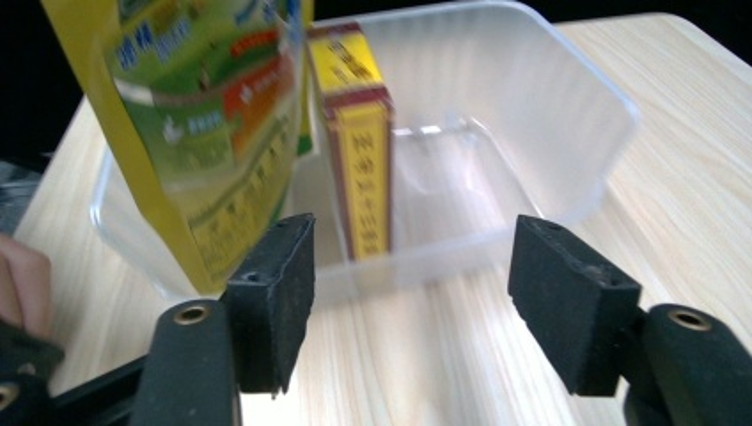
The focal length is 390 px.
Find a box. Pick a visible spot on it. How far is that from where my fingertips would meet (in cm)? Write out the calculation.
Where the fingertips would meet: at (405, 235), depth ~ 11.2 cm
Box: at (352, 93), depth ~ 13.2 cm
Forward = object depth - fingertip depth = 13.2 - 11.2 = 2.0 cm
Right of the fingertips ~ -1.7 cm
Down from the fingertips ~ -4.7 cm
Straight-line distance = sqrt(forward**2 + right**2 + down**2) = sqrt(2.0**2 + (-1.7)**2 + (-4.7)**2) = 5.4 cm
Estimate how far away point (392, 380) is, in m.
0.194
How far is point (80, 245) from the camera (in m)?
0.251
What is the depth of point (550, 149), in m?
0.242
